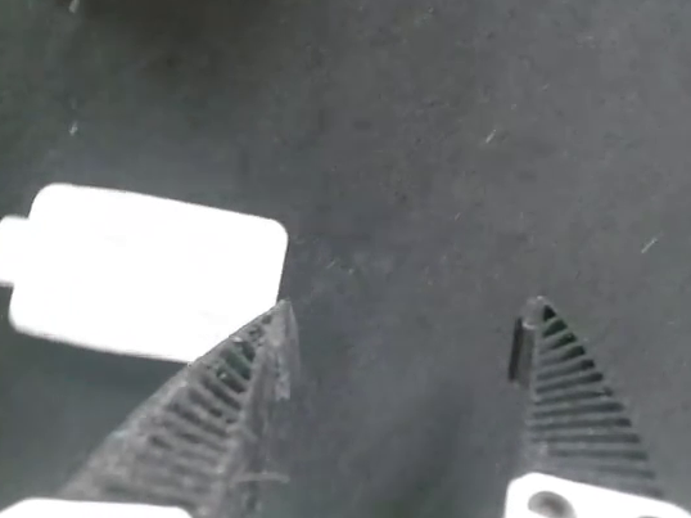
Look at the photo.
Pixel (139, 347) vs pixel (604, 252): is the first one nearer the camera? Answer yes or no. Yes.
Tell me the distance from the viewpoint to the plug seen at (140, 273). 12.6 cm.
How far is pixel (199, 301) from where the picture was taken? 12.9 cm.
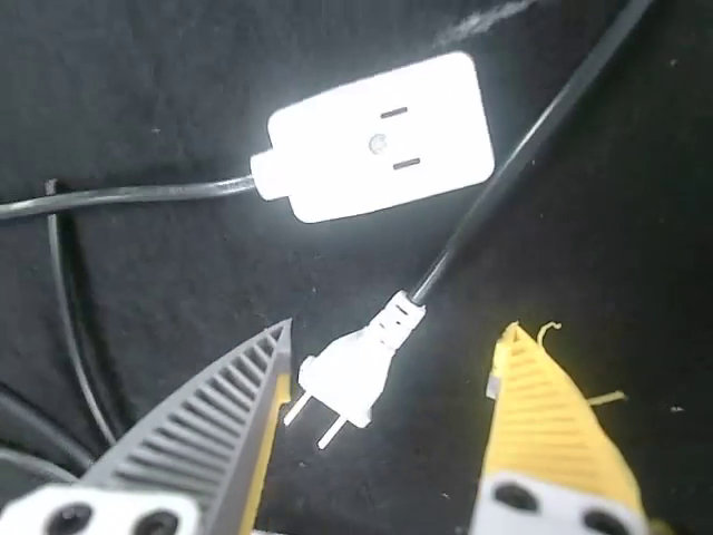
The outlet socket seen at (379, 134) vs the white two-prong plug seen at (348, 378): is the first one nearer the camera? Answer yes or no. Yes.
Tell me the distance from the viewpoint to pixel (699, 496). 14.1 cm.
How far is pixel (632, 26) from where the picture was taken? 11.2 cm.
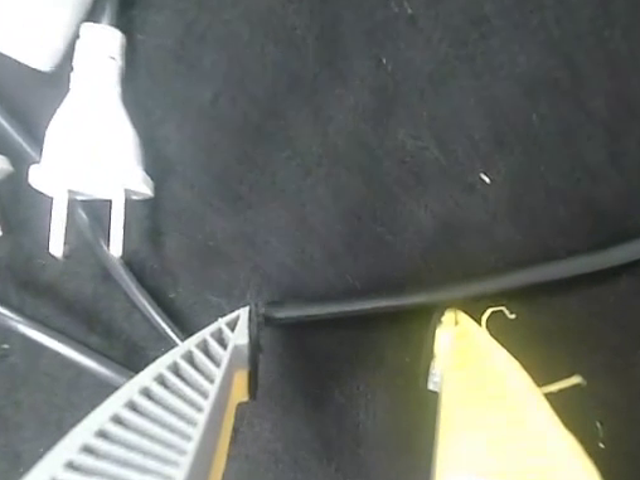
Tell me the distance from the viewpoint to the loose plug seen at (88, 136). 12.3 cm.
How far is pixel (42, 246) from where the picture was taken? 13.9 cm.
